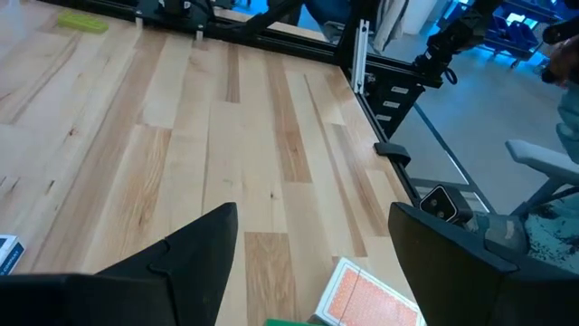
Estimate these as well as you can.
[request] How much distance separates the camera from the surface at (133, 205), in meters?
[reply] About 0.284 m.
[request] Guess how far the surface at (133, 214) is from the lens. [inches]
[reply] About 10.9 in.
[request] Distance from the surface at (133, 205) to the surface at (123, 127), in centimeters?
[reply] About 11.9 cm.
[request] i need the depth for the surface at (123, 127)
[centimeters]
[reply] About 35.1 cm.
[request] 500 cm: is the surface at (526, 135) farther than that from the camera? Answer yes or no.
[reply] No.
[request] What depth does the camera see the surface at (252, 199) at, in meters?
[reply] About 0.330 m.
